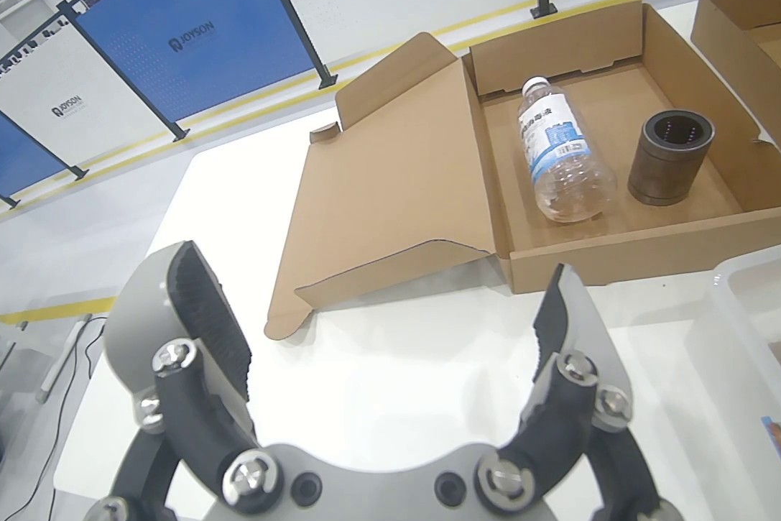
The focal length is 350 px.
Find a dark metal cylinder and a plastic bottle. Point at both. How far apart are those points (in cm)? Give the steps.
Dark metal cylinder: pixel (658, 161), depth ≈ 27.3 cm
Plastic bottle: pixel (572, 182), depth ≈ 29.2 cm
Difference across the image ≈ 6.6 cm
Depth difference = 29.2 - 27.3 = 1.9 cm
Distance = √(difference across the image² + depth difference²) = √(6.6² + 1.9²) = 6.9 cm
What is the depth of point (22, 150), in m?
3.45
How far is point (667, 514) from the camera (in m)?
0.06
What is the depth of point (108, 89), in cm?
279.0
